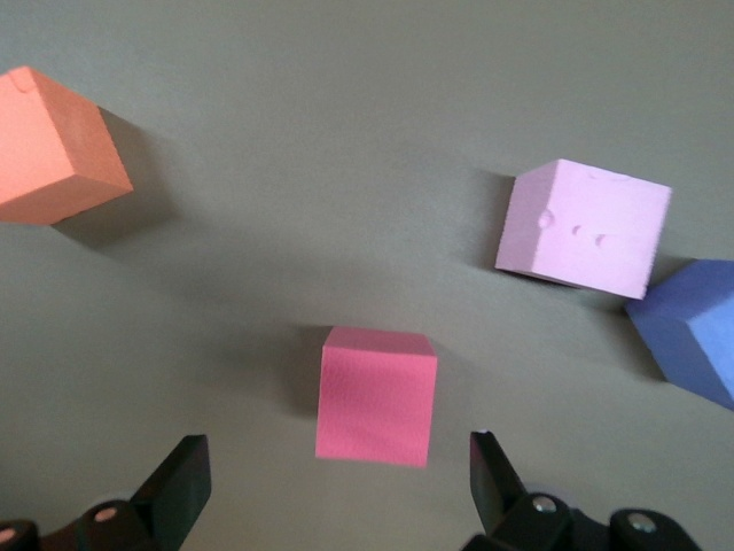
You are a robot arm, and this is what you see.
Give me the depth of the red block near 376,394. (Unit: millimetres)
226 mm.
Give me the depth of the surface at 366,294. (Unit: millimetres)
285 mm.
Give me the depth of the surface at 156,382. (Unit: millimetres)
288 mm.
Give me the depth of the surface at 68,389. (Unit: millimetres)
288 mm.
Give me the depth of the surface at 54,231. (Unit: millimetres)
283 mm.
Give me the depth of the surface at 333,499. (Unit: millimetres)
292 mm.
Using depth, how far is the red block near 376,394 from the surface at 177,200 (millimetres)?
176 mm.
